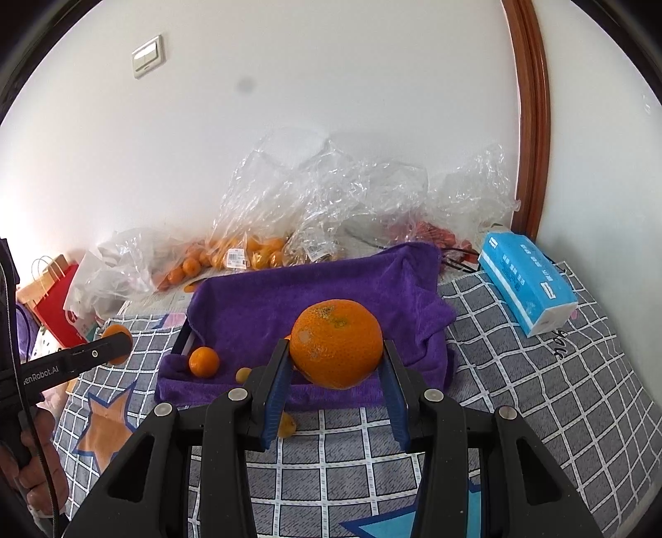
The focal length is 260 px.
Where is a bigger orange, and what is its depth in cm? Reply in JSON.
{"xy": [336, 344], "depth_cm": 9.9}
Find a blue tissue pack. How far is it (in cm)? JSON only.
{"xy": [528, 286], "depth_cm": 24.5}
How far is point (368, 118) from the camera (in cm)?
40.0
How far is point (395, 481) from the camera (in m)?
0.168
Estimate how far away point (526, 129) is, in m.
0.361
